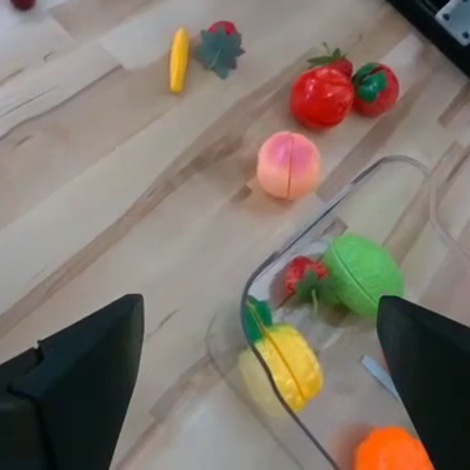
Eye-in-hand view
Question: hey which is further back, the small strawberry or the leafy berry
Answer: the leafy berry

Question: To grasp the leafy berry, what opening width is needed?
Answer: 4.2 cm

